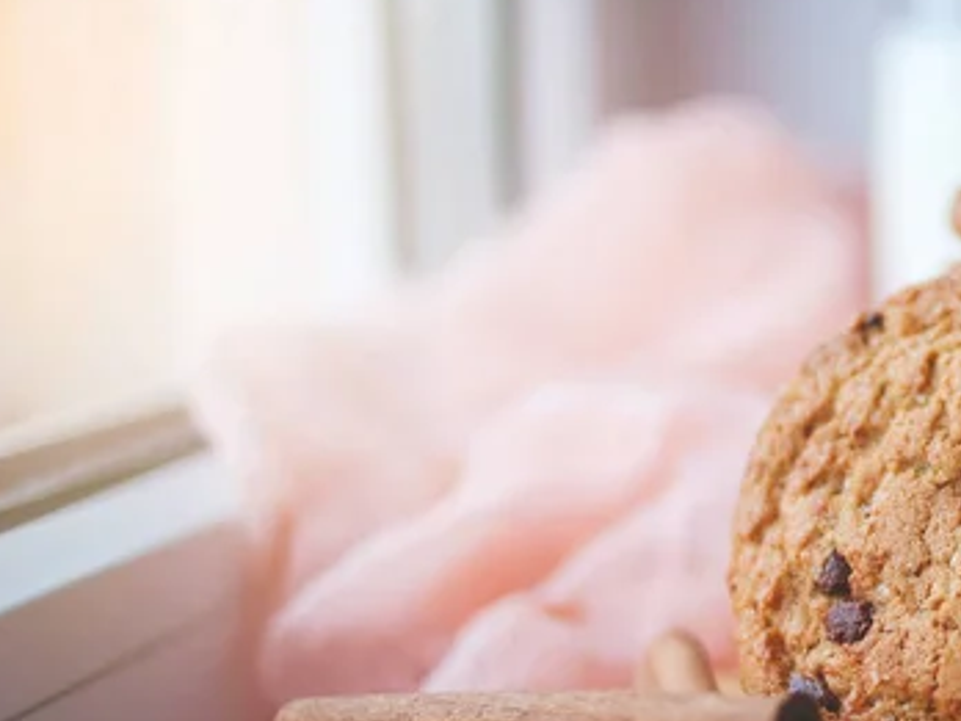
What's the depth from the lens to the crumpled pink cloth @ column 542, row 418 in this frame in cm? 47.5
